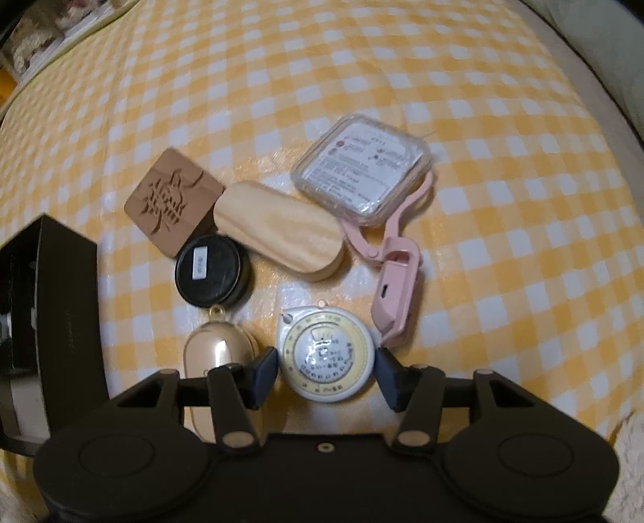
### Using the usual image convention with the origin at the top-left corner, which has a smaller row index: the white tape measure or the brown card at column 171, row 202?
The brown card

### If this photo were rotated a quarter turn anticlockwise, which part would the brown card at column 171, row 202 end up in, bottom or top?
Bottom

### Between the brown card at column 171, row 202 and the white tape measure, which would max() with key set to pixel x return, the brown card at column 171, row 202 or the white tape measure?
The white tape measure

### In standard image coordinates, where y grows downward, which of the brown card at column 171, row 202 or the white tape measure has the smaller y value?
The brown card

